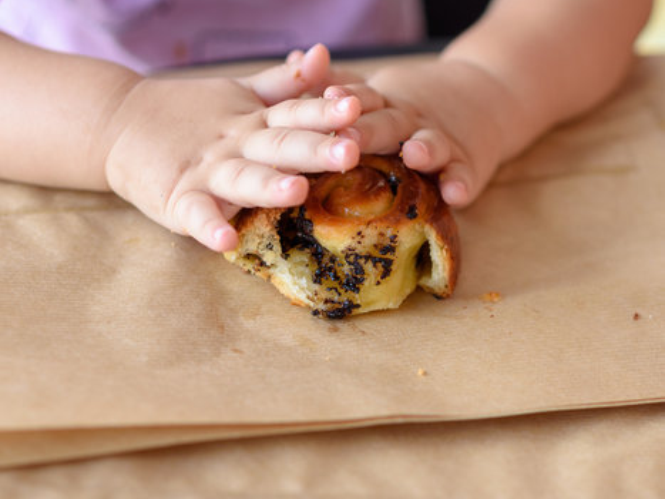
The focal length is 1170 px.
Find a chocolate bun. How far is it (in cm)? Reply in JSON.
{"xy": [353, 241], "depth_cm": 40.7}
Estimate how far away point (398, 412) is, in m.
0.372
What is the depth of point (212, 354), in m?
0.389
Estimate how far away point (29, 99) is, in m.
0.453
